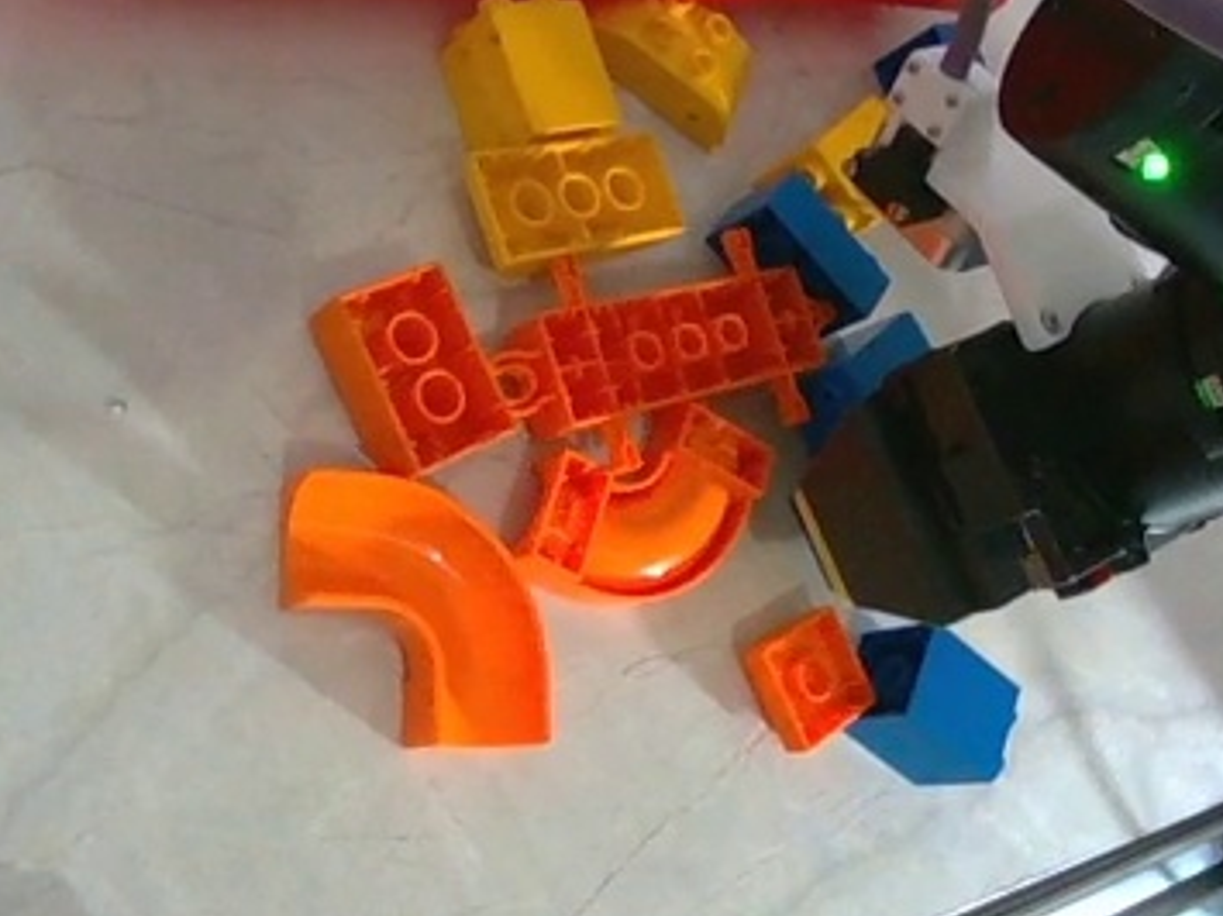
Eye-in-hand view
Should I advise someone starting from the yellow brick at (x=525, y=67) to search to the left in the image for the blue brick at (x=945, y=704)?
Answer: no
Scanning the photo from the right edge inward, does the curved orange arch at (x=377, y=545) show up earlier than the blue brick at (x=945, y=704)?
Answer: no
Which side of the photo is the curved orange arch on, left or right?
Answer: left
